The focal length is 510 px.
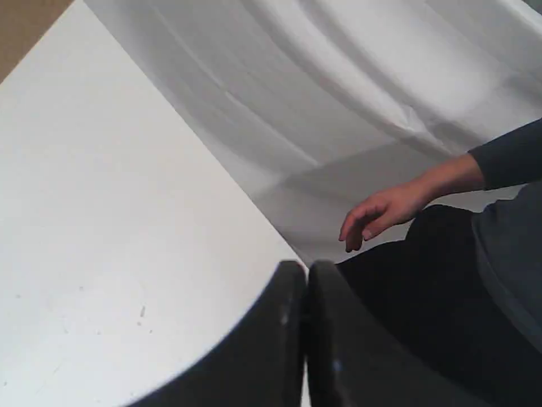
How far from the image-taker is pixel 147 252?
1.543ft

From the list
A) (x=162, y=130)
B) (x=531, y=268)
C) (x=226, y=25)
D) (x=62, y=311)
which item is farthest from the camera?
(x=226, y=25)

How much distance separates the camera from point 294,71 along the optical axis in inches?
40.26

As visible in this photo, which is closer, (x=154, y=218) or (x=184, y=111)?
(x=154, y=218)

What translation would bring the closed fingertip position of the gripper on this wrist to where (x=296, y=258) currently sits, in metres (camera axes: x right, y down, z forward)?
(0.028, 0.054, 0.606)

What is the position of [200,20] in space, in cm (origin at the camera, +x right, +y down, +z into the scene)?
(-14.1, -36.7, 102.7)

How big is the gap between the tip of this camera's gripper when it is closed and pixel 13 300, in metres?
0.280

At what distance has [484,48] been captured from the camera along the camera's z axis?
968mm

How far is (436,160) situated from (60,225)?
0.833 meters

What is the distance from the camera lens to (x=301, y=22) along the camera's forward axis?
962 millimetres

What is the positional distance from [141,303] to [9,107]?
0.636 ft

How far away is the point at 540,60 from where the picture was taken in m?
0.955

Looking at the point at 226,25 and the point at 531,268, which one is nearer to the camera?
the point at 531,268

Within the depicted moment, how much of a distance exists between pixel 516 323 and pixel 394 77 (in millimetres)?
594

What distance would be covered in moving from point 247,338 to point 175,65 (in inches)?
43.71

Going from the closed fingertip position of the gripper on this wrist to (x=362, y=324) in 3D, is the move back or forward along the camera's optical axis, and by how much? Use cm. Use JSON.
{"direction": "back", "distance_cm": 3.5}

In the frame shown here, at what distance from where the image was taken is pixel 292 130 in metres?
1.128

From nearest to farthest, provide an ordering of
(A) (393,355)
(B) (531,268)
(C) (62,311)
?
(A) (393,355) → (C) (62,311) → (B) (531,268)

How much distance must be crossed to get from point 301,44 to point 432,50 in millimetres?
256

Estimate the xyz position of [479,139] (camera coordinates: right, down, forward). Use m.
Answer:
(0.420, -0.129, 1.010)

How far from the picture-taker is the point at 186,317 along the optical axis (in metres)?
0.462

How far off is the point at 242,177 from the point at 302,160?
17.3 cm

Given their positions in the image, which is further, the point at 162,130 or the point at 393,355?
the point at 162,130

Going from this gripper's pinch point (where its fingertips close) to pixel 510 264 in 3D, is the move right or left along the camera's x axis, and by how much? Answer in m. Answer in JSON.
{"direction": "right", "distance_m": 0.236}

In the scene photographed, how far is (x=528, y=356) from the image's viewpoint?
1.596 feet

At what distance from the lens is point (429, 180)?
26.09 inches

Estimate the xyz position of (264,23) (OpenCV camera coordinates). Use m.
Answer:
(-0.013, -0.346, 0.977)
